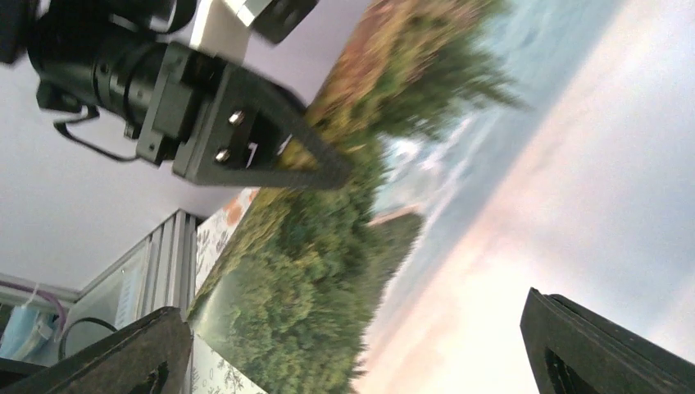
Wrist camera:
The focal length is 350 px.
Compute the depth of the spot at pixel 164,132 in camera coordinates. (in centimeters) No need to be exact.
18

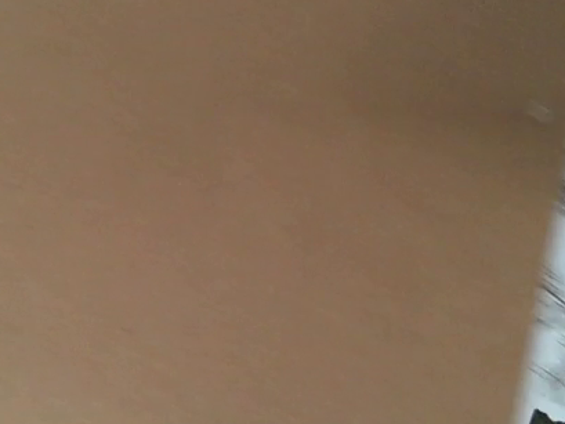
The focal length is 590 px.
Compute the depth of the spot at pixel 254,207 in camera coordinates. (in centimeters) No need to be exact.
21

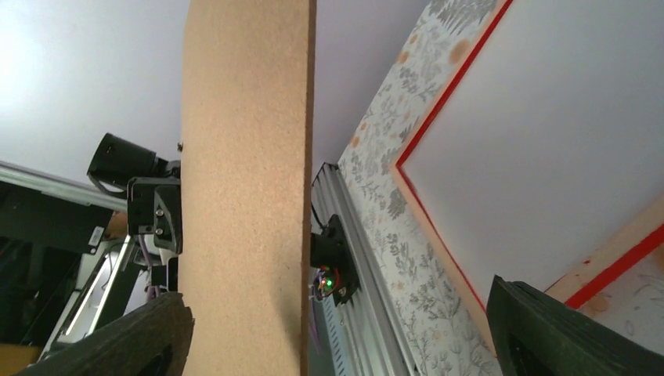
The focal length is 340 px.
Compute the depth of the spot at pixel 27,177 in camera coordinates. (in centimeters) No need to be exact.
76

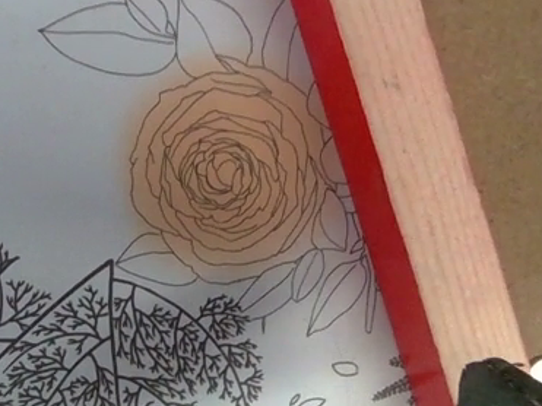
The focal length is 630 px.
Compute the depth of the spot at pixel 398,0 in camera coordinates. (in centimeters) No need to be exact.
11

